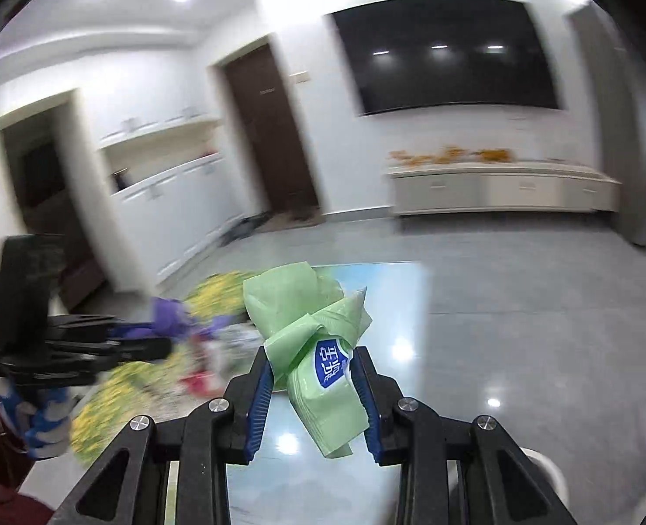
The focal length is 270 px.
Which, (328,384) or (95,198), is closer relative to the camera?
(328,384)

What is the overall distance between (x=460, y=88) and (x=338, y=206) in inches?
55.14

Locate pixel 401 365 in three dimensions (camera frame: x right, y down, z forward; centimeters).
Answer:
(9.9, 12.6, 30.7)

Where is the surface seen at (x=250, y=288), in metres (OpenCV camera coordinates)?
(-0.035, 0.013, 0.128)

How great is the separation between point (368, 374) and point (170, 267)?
2391 mm

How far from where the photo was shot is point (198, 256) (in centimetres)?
239.8

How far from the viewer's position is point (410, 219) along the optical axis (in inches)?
77.95

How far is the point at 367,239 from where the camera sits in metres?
1.850

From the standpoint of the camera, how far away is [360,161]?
6.473 feet

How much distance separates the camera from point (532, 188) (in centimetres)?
133.1

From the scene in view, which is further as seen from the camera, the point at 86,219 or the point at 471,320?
the point at 86,219

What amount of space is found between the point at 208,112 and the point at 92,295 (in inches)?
114.81

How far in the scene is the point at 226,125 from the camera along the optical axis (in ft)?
8.464

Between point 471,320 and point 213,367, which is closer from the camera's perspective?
point 213,367

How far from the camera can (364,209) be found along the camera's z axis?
2.181 m

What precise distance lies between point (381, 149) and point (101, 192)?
2145 mm

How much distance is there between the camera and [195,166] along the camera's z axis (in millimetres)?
2360

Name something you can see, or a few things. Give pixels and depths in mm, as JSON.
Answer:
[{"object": "crumpled green wrapper", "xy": [308, 327], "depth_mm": 109}]
